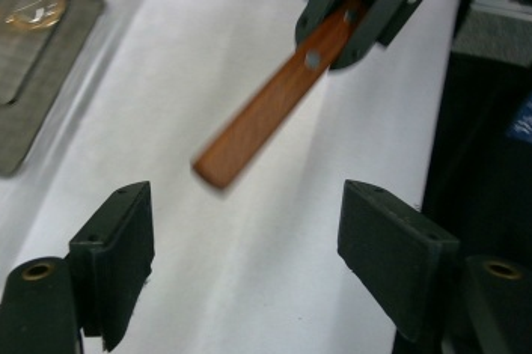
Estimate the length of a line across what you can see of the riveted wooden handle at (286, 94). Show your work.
True size ≈ 1.3 cm
Opposite edges: (270, 79), (296, 103)
Size in the image = sqrt((296 - 270)^2 + (103 - 79)^2) = 35 px
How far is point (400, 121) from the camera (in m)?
0.206
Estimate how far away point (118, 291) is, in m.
0.071
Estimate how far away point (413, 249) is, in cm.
6.9
